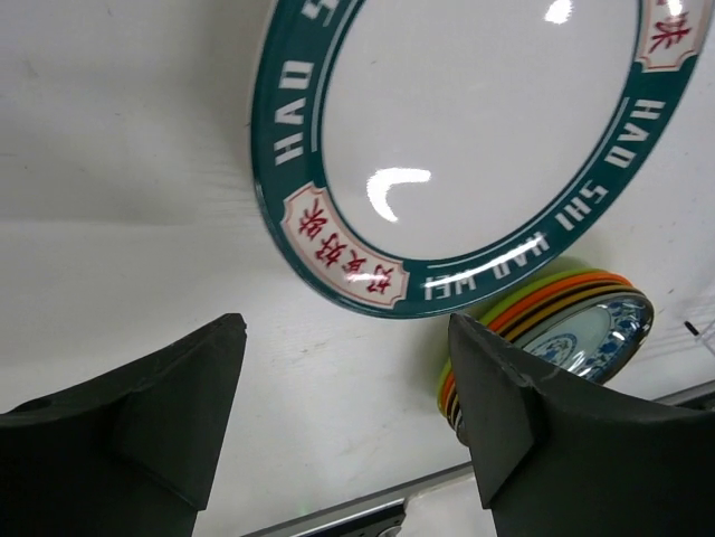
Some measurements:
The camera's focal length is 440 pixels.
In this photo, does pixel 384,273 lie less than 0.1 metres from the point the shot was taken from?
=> No
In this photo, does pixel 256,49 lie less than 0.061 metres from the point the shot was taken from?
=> No
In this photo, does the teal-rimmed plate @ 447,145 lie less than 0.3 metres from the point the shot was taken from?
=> Yes
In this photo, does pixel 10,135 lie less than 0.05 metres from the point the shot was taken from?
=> No
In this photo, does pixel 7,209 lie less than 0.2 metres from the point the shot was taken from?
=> Yes
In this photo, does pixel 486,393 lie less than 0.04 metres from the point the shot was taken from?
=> No
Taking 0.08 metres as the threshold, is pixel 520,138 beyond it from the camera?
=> Yes
